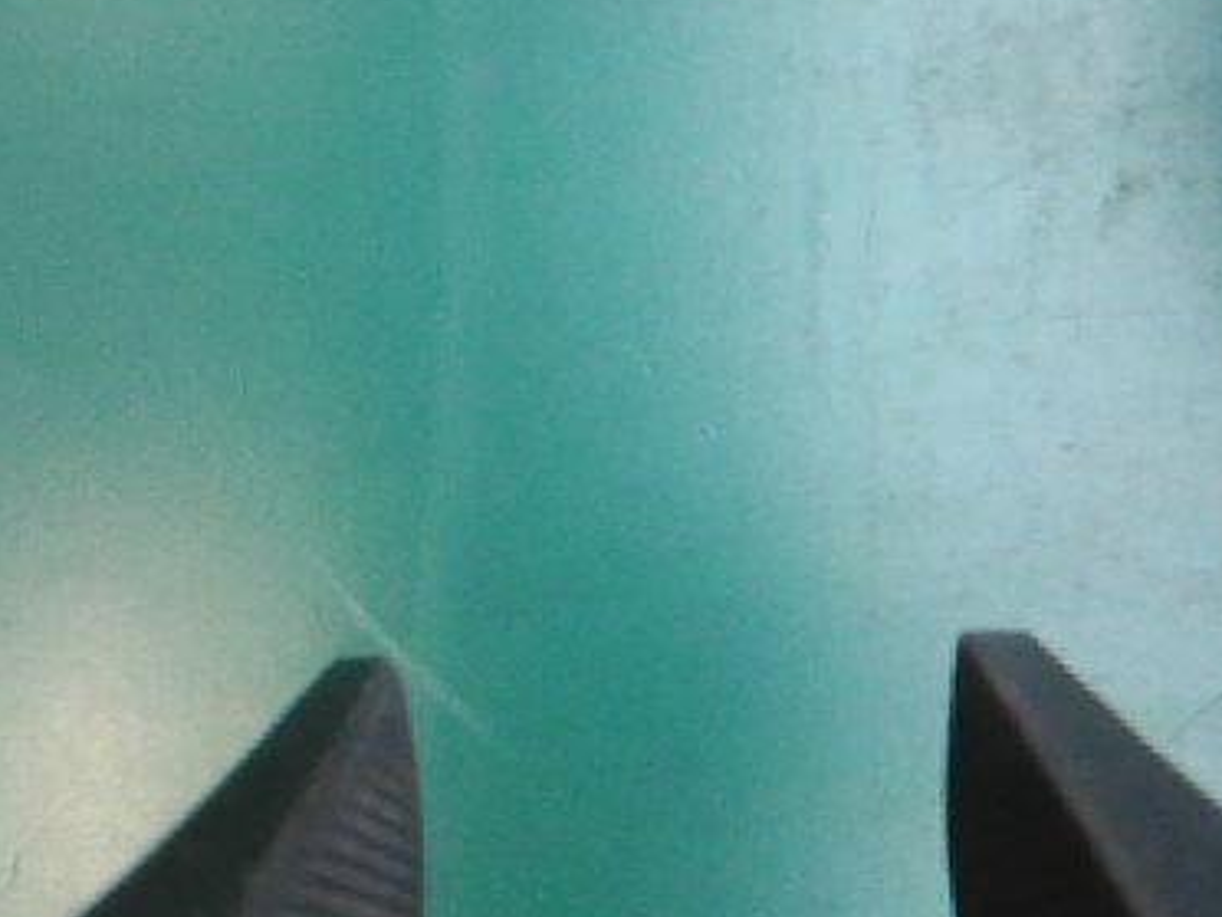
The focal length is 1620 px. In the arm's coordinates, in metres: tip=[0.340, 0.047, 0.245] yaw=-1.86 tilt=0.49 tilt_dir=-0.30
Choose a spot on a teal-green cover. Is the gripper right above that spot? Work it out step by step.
Teal-green cover: pixel (707, 123)
Where the gripper would land: (667, 641)
Offset right in the image ~ 0.011 m
Offset up in the image ~ 0.096 m
Image right, in the arm's axes = (cos(yaw), sin(yaw)) = (cos(-1.86), sin(-1.86)) = (-0.285, -0.958)
Image up, in the arm's axes = (-sin(yaw), cos(yaw)) = (0.958, -0.285)
Move = offset right * image right + offset up * image up = 0.011 * (-0.285, -0.958) + 0.096 * (0.958, -0.285) = (0.089, -0.038) m
New position = tip + move = (0.340, 0.047) + (0.089, -0.038) = (0.429, 0.009) m
Distance to move = sqrt(0.089**2 + (-0.038)**2) = 0.097 m
Lined up (within 0.02 m)? 0.097 >= 0.02, so no
